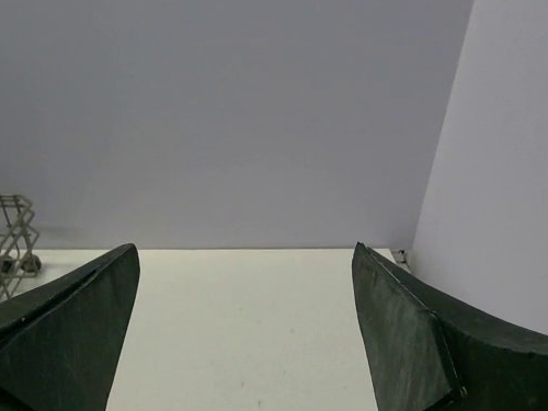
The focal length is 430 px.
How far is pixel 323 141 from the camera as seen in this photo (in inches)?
28.80

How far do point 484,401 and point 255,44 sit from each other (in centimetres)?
63.6

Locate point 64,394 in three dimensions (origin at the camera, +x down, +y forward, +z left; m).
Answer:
(0.042, 0.093, 0.046)

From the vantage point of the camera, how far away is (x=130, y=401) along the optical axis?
1.837 feet

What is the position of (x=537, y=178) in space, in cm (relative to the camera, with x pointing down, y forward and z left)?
(-3.2, 50.7, -30.5)

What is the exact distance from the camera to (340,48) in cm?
65.0

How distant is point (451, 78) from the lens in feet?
2.26

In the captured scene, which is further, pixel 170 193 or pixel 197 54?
pixel 170 193

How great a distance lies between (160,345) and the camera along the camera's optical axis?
63.8 cm

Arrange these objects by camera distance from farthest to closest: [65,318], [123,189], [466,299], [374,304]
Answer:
[123,189] → [466,299] → [374,304] → [65,318]

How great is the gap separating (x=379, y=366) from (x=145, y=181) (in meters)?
0.68

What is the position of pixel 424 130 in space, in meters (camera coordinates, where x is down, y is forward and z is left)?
(-0.126, 0.735, -0.254)

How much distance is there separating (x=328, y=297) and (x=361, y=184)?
0.685ft

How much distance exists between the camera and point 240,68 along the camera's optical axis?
2.147ft

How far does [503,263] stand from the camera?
57.0cm

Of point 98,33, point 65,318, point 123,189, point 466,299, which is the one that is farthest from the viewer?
point 123,189

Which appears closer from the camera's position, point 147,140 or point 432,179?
point 147,140

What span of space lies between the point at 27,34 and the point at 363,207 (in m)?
0.61

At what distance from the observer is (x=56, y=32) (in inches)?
23.78

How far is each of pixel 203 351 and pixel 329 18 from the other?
521 millimetres

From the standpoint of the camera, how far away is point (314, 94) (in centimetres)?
68.6

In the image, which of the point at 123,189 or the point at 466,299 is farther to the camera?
the point at 123,189

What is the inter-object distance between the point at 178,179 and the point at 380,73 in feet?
1.24
